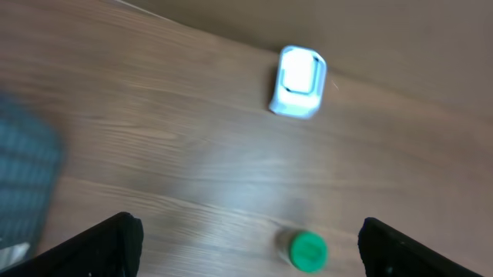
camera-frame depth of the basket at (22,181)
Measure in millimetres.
Somewhere near 330 millimetres.
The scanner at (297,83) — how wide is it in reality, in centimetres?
It's about 10.5 centimetres across.
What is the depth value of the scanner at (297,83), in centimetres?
Looks like 51.1 centimetres.
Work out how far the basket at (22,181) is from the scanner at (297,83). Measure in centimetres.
Roughly 47.3 centimetres.
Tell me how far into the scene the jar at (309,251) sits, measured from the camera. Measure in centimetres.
The jar at (309,251) sits about 42.3 centimetres away.
